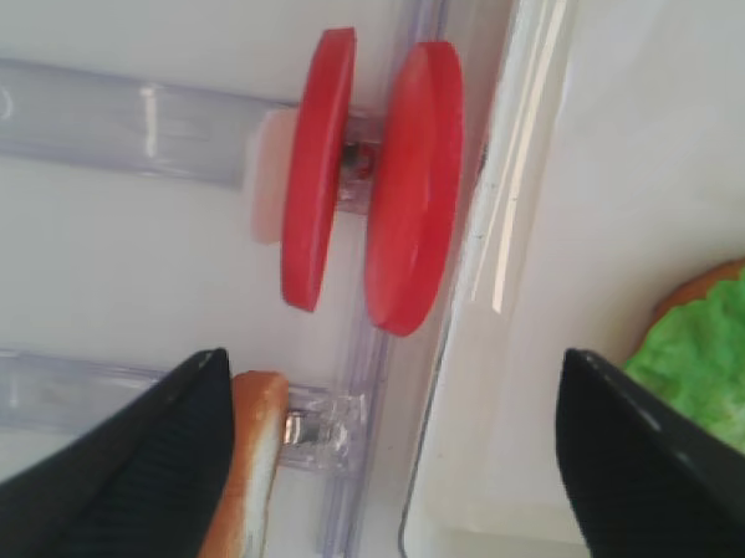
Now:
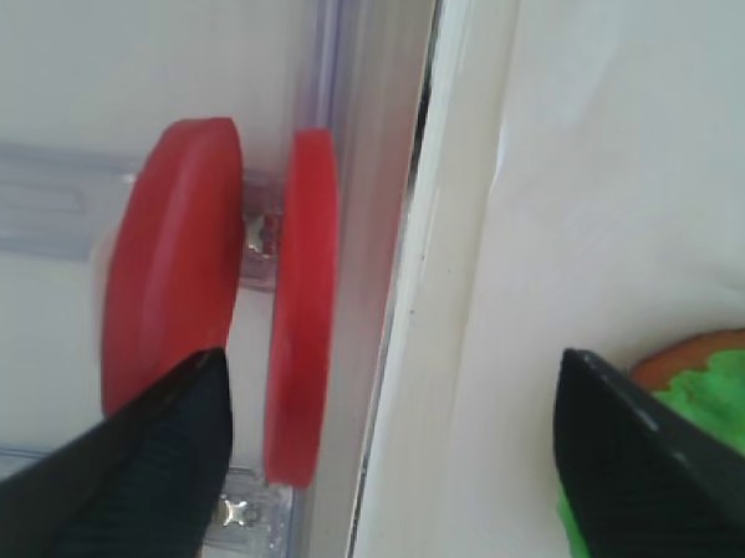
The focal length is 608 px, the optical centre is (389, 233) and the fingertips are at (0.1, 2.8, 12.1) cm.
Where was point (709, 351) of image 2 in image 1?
[741, 265]
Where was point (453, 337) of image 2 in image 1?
[515, 260]
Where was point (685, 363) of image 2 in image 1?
[720, 276]
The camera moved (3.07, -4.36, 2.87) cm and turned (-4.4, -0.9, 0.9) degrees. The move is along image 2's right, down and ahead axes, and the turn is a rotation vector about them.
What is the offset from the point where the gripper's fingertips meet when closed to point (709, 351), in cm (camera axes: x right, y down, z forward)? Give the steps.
Same point in image 1: (741, 265)
Lens distortion: small
Corrected for the turn = (741, 265) rotated by (4.4, 0.9, -0.9) degrees = (754, 213)
Shift in y = 213 - 351 = -138 px
Pixels from centre = 213 - 233 = -20 px
Depth = (focal length × move down - pixels from centre × move ahead) / shift = (608 × (-4.36) - (-20) × 2.87) / (-138) = (-2650.88 - (-57.4)) / (-138) = -2593.48 / (-138) = 18.8 cm
Right of the camera = (x - centre x) × depth / focal length = (709 - 389) × 18.8 / 608 = 9.9 cm
Down from the camera = (y - centre y) × depth / focal length = (351 - 233) × 18.8 / 608 = 3.6 cm
Offset = (right, down, depth) - fingertips = (9.9, 3.6, 18.8) - (0.1, 2.8, 12.1) = (9.8, 0.8, 6.7) cm
Between the fingers? no
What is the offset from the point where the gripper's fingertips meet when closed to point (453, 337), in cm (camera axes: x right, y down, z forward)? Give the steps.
Same point in image 1: (515, 260)
Lens distortion: small
Corrected for the turn = (515, 260) rotated by (4.4, 0.9, -0.9) degrees = (525, 211)
Shift in y = 211 - 337 = -126 px
Pixels from centre = 211 - 233 = -22 px
Depth = (focal length × move down - pixels from centre × move ahead) / shift = (608 × (-4.36) - (-22) × 2.87) / (-126) = (-2650.88 - (-63.14)) / (-126) = -2587.74 / (-126) = 20.5 cm
Right of the camera = (x - centre x) × depth / focal length = (453 - 389) × 20.5 / 608 = 2.2 cm
Down from the camera = (y - centre y) × depth / focal length = (337 - 233) × 20.5 / 608 = 3.5 cm
Offset = (right, down, depth) - fingertips = (2.2, 3.5, 20.5) - (0.1, 2.8, 12.1) = (2.1, 0.7, 8.4) cm
Between the fingers? no
